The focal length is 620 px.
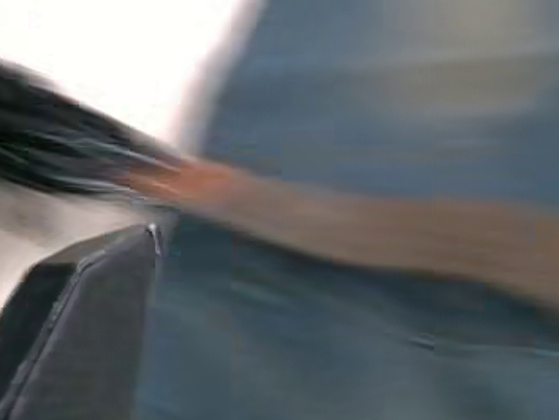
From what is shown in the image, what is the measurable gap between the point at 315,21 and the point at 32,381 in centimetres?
28.7

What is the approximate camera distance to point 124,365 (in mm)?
87

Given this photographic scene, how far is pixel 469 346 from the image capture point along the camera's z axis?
0.597 ft

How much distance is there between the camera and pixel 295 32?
1.059 ft

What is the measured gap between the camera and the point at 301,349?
8.07 inches

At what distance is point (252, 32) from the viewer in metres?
0.336

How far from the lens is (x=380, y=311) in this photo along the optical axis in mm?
199

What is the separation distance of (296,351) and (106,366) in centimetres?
13.0

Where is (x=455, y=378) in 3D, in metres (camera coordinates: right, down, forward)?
(0.052, 0.049, 0.179)

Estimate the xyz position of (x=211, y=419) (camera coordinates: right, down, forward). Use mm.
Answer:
(-22, 69, 208)

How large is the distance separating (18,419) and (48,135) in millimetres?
226

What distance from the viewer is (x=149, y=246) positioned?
101 mm

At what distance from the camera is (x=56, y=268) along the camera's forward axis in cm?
8.0

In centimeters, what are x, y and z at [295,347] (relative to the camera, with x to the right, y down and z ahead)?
(0.5, 4.5, 20.6)

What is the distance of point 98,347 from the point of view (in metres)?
0.079
